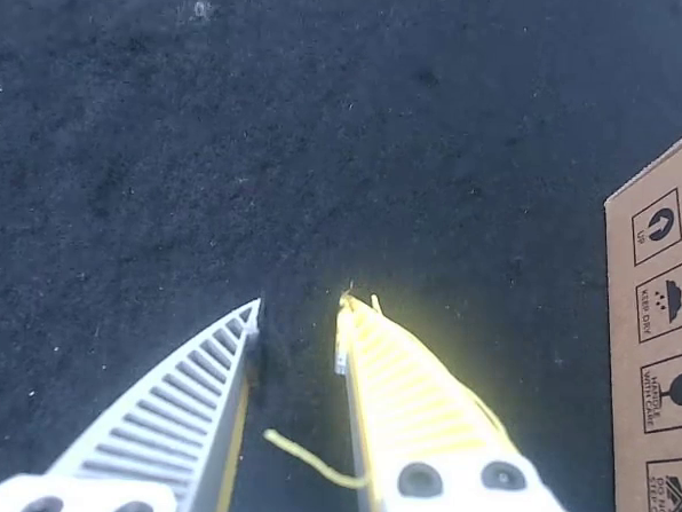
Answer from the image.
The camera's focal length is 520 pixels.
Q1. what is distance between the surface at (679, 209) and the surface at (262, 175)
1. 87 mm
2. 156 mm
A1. 2

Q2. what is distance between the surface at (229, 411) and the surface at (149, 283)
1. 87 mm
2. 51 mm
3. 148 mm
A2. 1

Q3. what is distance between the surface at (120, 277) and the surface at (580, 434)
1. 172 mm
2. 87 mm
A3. 1

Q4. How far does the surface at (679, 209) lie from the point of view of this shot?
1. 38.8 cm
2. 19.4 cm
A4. 2

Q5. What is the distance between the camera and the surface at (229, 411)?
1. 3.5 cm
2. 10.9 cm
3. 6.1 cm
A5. 2

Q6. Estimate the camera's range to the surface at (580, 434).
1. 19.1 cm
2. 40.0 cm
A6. 1

